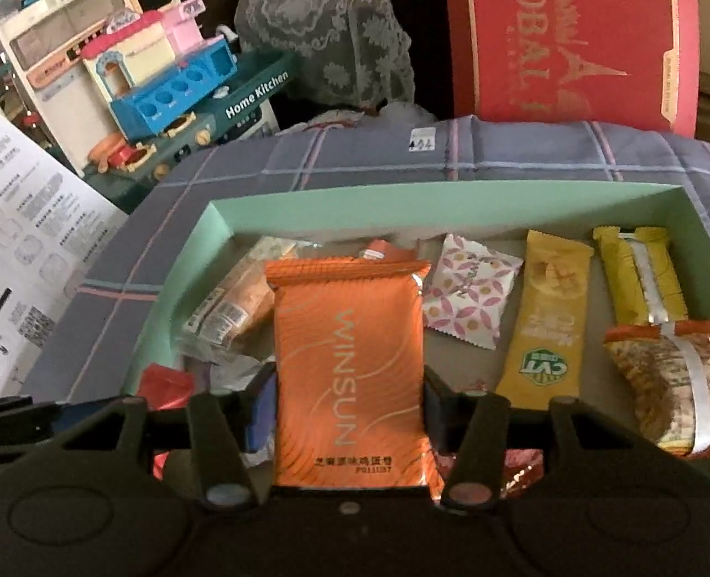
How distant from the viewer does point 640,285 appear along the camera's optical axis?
0.23 metres

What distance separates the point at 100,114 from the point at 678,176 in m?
1.01

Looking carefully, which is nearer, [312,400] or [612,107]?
[312,400]

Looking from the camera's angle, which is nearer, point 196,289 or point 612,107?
point 196,289

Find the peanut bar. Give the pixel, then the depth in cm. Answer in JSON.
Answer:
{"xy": [674, 385], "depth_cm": 15.3}

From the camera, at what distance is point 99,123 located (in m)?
0.73

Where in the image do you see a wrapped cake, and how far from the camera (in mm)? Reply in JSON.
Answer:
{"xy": [233, 308], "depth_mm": 272}

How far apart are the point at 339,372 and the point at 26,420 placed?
0.17 m

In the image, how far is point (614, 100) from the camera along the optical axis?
399 mm

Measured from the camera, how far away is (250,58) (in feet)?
2.91

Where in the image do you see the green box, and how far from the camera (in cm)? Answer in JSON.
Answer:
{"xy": [448, 197], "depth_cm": 28.5}

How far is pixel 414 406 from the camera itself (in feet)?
0.41

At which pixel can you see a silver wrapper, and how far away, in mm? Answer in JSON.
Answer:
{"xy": [227, 369], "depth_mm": 260}

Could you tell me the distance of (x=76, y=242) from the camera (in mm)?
491

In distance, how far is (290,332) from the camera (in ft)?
0.44

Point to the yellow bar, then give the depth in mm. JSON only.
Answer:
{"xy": [547, 319], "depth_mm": 239}

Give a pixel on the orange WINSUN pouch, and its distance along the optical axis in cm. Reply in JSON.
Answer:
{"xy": [351, 369], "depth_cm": 12.8}

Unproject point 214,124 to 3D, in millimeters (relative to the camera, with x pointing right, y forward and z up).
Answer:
(-274, 720, 318)

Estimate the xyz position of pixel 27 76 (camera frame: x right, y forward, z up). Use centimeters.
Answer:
(-61.5, 50.6, 39.3)

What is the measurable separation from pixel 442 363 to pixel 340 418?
0.471 feet

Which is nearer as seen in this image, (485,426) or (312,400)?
(485,426)

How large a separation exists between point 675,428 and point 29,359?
611 mm

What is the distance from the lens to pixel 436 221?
0.30 metres
